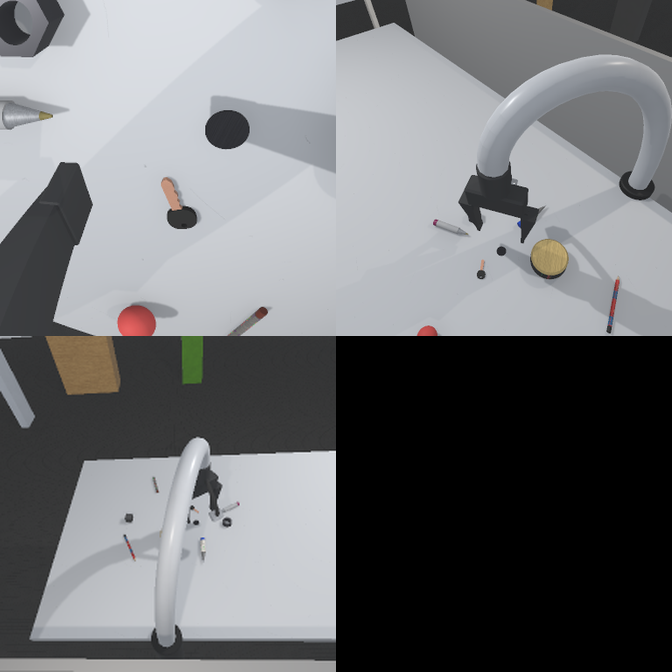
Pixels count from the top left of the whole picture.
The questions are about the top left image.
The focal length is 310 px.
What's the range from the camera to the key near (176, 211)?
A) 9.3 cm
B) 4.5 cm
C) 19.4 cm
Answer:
C)
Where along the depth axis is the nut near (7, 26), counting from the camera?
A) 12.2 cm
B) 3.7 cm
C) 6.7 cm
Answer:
A)
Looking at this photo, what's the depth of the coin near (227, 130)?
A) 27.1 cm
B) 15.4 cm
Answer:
B)
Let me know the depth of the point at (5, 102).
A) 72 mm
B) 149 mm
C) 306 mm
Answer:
B)
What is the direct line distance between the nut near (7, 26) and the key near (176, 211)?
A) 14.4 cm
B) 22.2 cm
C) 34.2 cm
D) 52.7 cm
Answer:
A)
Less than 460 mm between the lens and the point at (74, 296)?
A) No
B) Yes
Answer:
B)
